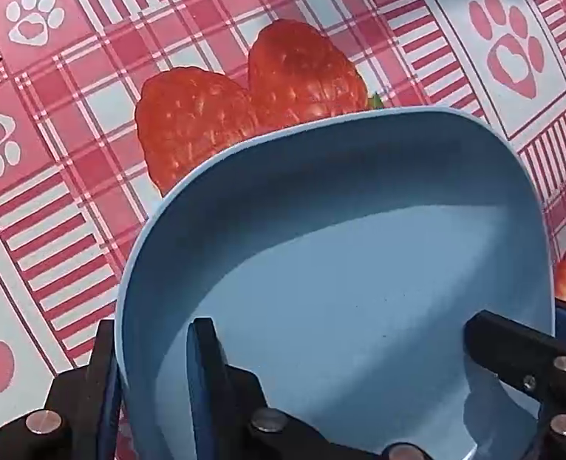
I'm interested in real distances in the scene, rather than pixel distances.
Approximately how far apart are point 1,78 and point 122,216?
0.06 m

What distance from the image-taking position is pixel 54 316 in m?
0.12

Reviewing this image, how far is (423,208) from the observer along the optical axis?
14.9 centimetres

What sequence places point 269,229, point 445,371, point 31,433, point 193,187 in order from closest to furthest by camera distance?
point 31,433, point 193,187, point 269,229, point 445,371

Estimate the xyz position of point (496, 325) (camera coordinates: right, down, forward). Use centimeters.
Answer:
(7.5, 3.1, 14.1)

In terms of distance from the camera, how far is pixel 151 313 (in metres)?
0.12

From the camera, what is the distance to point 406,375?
148 millimetres

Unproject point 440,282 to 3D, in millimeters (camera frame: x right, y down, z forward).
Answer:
(56, 18, 151)

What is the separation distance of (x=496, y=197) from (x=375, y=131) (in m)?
0.06

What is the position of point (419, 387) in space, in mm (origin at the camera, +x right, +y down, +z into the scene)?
(51, 54, 149)

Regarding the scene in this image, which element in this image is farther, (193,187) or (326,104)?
(326,104)

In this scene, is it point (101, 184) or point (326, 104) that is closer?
point (101, 184)

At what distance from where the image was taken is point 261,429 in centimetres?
8.0

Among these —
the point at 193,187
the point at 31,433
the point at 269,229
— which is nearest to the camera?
the point at 31,433

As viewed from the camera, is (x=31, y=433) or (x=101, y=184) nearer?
(x=31, y=433)

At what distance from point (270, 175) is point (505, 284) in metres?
0.10

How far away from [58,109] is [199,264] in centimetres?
6.0

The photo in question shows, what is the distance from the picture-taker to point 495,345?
0.458 feet

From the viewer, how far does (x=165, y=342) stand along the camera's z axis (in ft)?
0.41

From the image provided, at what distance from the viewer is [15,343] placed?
0.11 m

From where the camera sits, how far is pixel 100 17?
116 mm

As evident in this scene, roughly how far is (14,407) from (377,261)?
121mm
